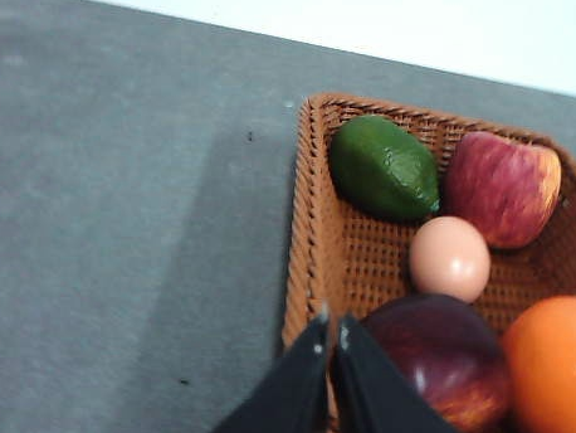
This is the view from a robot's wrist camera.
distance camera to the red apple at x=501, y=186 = 13.0 inches.
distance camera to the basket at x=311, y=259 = 9.5 inches.
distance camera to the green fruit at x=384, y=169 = 13.7 inches.
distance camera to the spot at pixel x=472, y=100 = 25.6 inches.
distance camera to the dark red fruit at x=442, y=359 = 8.0 inches.
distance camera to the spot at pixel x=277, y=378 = 3.9 inches.
